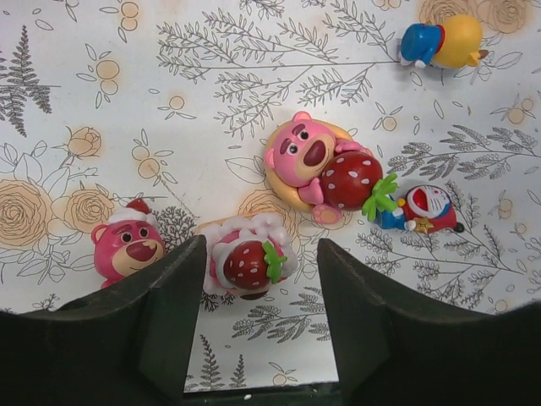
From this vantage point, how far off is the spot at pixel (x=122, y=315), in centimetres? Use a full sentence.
Measured from the camera, the spot at pixel (x=122, y=315) is 6.6 centimetres away.

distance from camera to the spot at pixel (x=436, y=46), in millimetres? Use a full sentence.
In this image, the depth of the spot at pixel (x=436, y=46) is roughly 187 millimetres.

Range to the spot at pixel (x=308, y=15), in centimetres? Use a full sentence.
The spot at pixel (x=308, y=15) is at a depth of 20.0 centimetres.

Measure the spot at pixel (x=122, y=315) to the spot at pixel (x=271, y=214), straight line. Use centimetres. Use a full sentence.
The vector from the spot at pixel (x=122, y=315) to the spot at pixel (x=271, y=214) has a length of 11.6 centimetres.

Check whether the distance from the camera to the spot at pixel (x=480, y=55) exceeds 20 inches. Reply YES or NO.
NO

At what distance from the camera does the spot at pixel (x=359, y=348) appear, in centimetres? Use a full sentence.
The range from the camera to the spot at pixel (x=359, y=348) is 8.6 centimetres.

